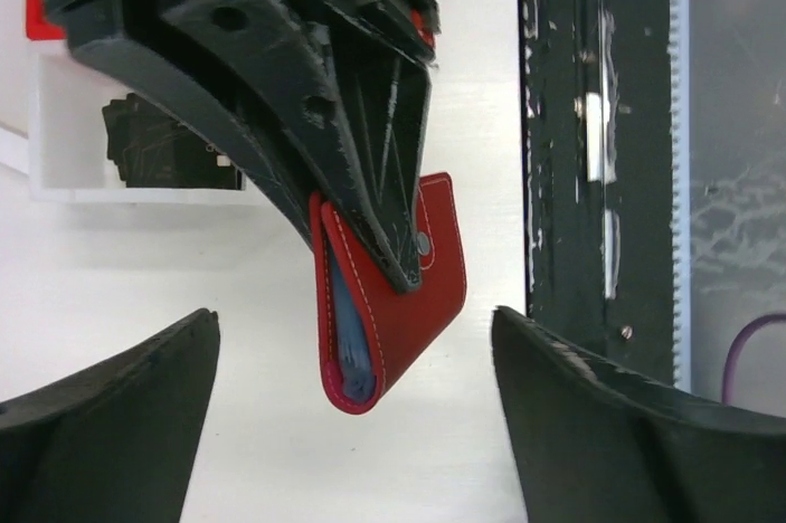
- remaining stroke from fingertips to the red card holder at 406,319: 0.5 in
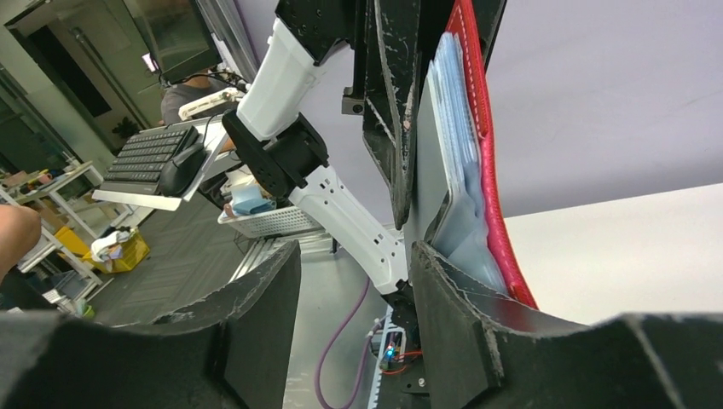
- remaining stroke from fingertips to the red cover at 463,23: 1.6 in
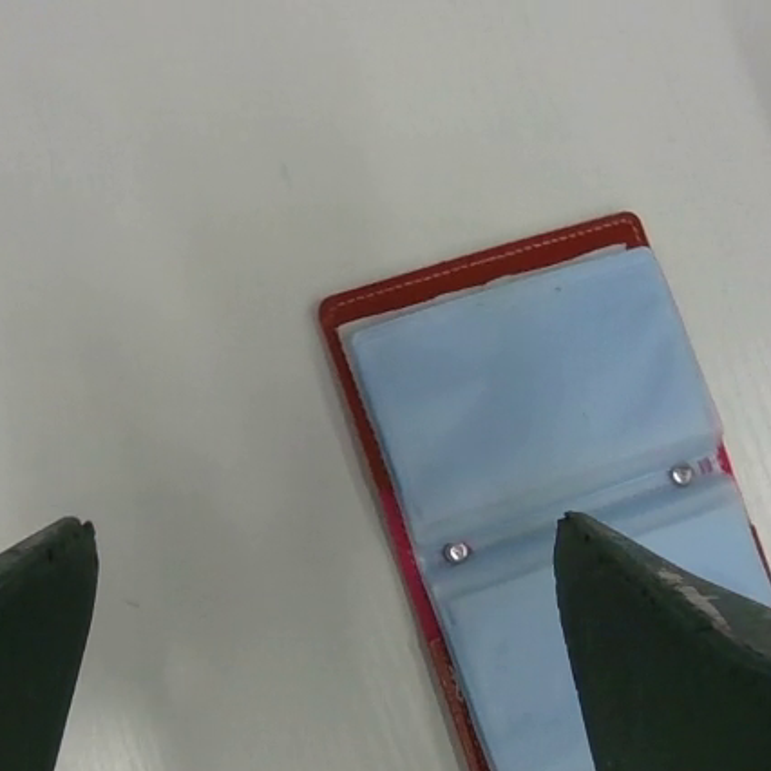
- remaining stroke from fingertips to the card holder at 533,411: 2.6 in
